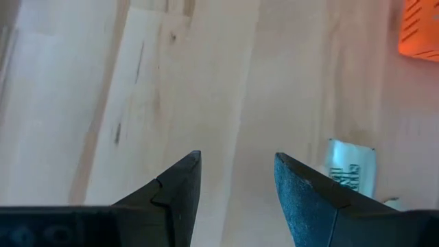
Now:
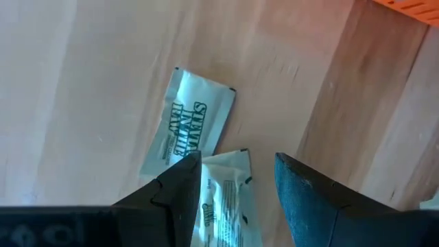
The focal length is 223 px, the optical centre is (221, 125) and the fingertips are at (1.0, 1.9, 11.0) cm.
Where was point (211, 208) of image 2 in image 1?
out of view
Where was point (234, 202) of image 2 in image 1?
out of view
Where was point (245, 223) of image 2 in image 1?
out of view
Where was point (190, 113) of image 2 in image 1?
[348, 174]
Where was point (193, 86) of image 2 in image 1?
[346, 152]
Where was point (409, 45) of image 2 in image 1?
out of view
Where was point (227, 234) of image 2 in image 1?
out of view
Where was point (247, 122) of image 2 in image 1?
[391, 174]
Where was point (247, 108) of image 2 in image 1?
[389, 162]
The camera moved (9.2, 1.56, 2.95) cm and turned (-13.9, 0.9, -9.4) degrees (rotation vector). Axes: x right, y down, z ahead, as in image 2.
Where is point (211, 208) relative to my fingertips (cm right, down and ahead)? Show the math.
Same point in image 1: out of view, so can't triangulate
Depth ≈ 12.1 cm
Right of the camera = (x - centre x) · depth / focal length = (211 - 221) · 12.1 / 223 = -0.5 cm
Down from the camera = (y - centre y) · depth / focal length = (208 - 125) · 12.1 / 223 = 4.5 cm
Offset = (right, down, depth) - fingertips = (-0.5, 4.5, 12.1) - (1.0, 1.9, 11.0) = (-1.5, 2.6, 1.1) cm
Would the fingertips close on that exact spot? no
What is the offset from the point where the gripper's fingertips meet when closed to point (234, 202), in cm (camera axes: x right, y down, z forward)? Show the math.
Same point in image 1: out of view, so can't triangulate
Depth ≈ 12.1 cm
Right of the camera = (x - centre x) · depth / focal length = (234 - 221) · 12.1 / 223 = 0.7 cm
Down from the camera = (y - centre y) · depth / focal length = (202 - 125) · 12.1 / 223 = 4.2 cm
Offset = (right, down, depth) - fingertips = (0.7, 4.2, 12.1) - (1.0, 1.9, 11.0) = (-0.3, 2.3, 1.1) cm
Would the fingertips close on that exact spot? no
